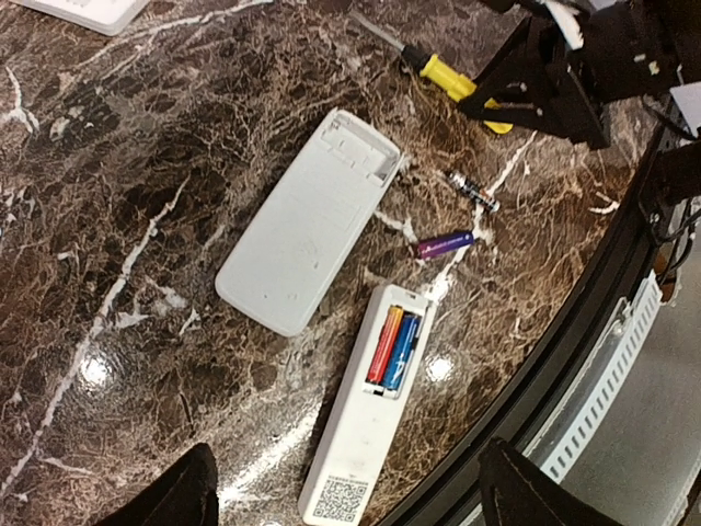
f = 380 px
What is the remaining forward travel for the fingers to reach the yellow-handled screwdriver? Use a full sentence.

Only counting the approach direction, the yellow-handled screwdriver is forward of the fingertip plane by 21 centimeters.

Is the red-orange battery near <395, 312> still farther away than 6 centimeters along the line the tool tip is pointing? (yes/no)

Yes

Does the TCP fall short of the purple-blue battery near <402, 350> after 7.2 centimeters along its heading? (yes/no)

Yes

vertical gripper-frame offset to the white remote control near <105, 16>? Use a full sentence.

In the gripper's own frame, the white remote control near <105, 16>'s up/down displacement from the approach line is 16 centimeters up.

